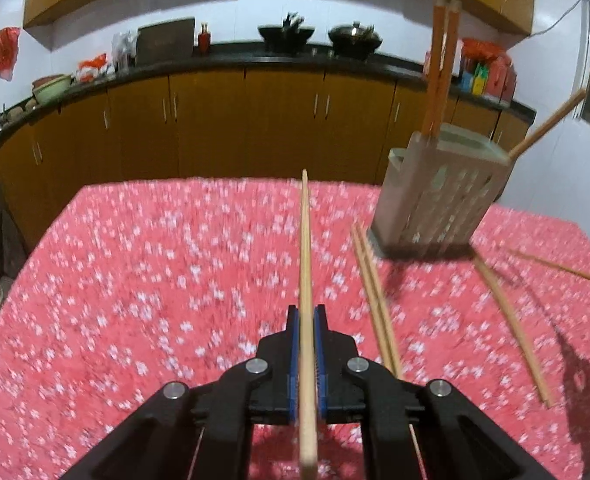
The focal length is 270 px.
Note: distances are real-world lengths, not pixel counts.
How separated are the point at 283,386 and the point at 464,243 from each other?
1.039 feet

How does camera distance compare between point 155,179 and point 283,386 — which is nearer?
point 283,386

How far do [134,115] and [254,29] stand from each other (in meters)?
0.93

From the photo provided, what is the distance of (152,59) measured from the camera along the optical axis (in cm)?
128.5

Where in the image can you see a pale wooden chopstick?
[306,269]

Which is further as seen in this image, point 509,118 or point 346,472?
point 509,118

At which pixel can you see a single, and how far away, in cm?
(514, 330), 21.3 cm

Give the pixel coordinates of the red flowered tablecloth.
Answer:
[155, 291]

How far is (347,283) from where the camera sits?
260 millimetres

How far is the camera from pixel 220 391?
2.36 inches

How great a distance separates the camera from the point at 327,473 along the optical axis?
126 millimetres

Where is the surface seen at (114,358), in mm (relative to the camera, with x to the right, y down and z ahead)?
(-156, 98, 173)

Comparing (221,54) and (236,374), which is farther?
(221,54)

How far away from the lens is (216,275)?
0.26 meters

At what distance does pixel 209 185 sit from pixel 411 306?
31.2 centimetres

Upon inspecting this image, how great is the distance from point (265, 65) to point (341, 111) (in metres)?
0.45

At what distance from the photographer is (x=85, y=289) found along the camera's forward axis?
8.62 inches

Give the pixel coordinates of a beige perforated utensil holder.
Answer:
[434,199]

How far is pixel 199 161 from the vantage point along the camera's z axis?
135.4cm

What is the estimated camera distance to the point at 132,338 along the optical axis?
0.19 m

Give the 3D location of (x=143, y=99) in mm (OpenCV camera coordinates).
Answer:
(-777, -718, 1063)
